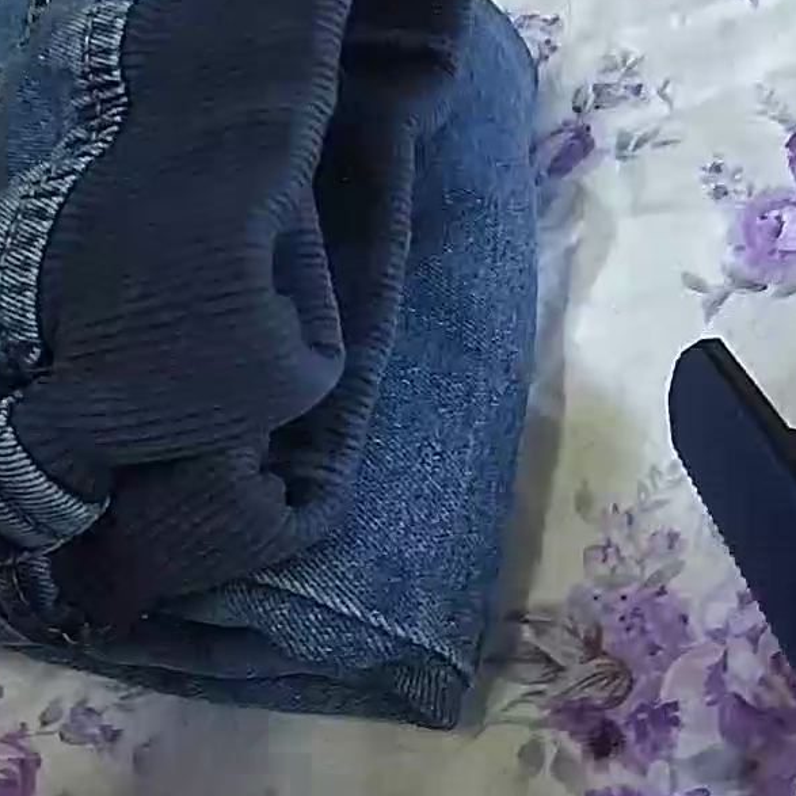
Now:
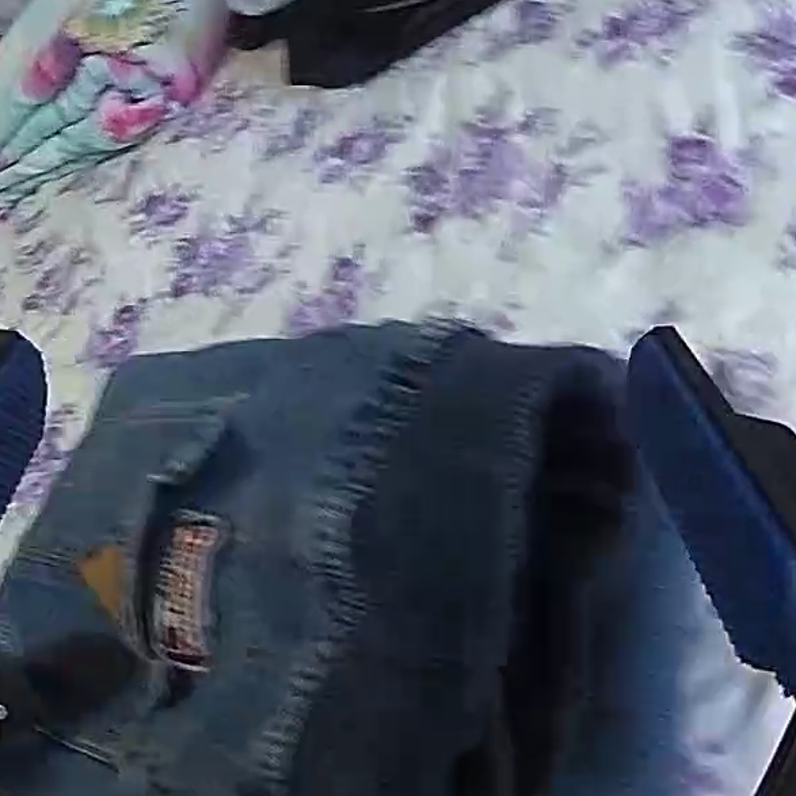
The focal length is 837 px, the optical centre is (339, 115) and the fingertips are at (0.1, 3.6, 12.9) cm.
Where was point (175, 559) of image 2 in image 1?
out of view
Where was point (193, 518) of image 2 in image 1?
out of view
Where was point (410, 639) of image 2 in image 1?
[190, 136]
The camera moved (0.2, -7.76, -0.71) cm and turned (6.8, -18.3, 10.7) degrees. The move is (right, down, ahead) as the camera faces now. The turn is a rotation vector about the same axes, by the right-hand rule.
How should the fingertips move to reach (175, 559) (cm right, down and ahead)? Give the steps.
In image 1: out of view, so can't triangulate
Depth by eye ≈ 18.1 cm
Right of the camera ≈ -4.0 cm
Down from the camera ≈ 10.8 cm
Offset = (right, down, depth) - fingertips = (-4.0, 10.8, 18.1) - (0.1, 3.6, 12.9) = (-4.1, 7.2, 5.2) cm
Between the fingers? no
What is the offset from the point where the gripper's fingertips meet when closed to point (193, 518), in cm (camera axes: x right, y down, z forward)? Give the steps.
In image 1: out of view, so can't triangulate
Depth by eye ≈ 18.6 cm
Right of the camera ≈ -3.6 cm
Down from the camera ≈ 9.9 cm
Offset = (right, down, depth) - fingertips = (-3.6, 9.9, 18.6) - (0.1, 3.6, 12.9) = (-3.7, 6.3, 5.7) cm
Between the fingers? no
